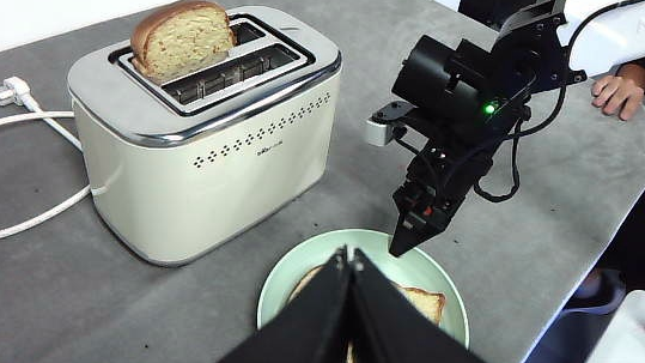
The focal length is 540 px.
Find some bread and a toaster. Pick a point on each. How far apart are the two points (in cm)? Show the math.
Bread: at (178, 41), depth ≈ 50.5 cm
Toaster: at (198, 155), depth ≈ 45.6 cm
Offset across the image ≈ 11.0 cm
Depth offset = 50.5 − 45.6 = 4.9 cm
Straight-line distance = √(offset across the image² + depth offset²) = √(11.0² + 4.9²) = 12.0 cm
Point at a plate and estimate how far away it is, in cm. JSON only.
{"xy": [415, 270], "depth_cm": 57.9}
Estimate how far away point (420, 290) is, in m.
0.56
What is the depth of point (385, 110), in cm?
51.1
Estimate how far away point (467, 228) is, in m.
0.65
